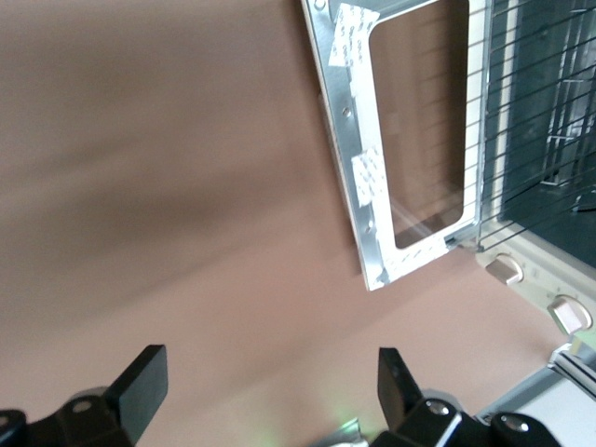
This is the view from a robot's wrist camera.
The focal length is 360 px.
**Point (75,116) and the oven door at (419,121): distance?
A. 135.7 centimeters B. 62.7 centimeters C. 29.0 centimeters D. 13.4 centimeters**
C.

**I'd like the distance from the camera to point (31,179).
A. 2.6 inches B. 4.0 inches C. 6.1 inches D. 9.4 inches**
D.

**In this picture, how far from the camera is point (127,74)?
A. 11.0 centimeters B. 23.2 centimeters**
B.

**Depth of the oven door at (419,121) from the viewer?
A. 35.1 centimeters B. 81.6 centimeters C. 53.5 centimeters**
A.

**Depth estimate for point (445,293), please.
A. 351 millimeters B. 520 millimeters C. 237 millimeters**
B.

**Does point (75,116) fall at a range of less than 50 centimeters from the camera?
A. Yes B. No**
A.

